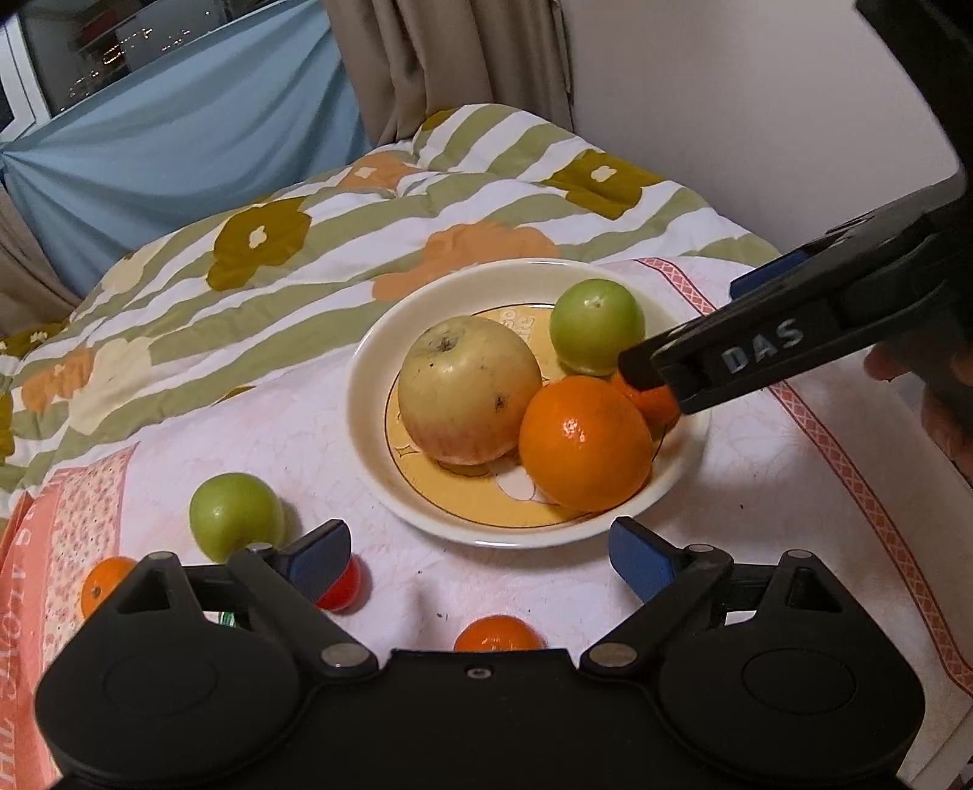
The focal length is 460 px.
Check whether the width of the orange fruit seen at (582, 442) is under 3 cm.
No.
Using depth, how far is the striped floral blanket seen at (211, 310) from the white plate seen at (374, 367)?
About 63.6 cm, straight-line.
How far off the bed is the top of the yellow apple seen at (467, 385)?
Its top is 6.6 cm up.
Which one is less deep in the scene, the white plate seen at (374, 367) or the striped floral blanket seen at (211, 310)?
Should be the white plate.
